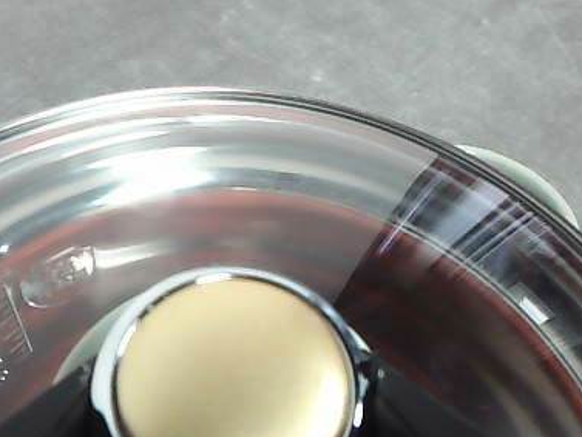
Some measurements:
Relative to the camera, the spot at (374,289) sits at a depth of 19 cm.
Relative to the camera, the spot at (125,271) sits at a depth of 18 cm.
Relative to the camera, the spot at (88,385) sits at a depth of 11 cm.
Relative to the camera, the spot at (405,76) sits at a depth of 48 cm.
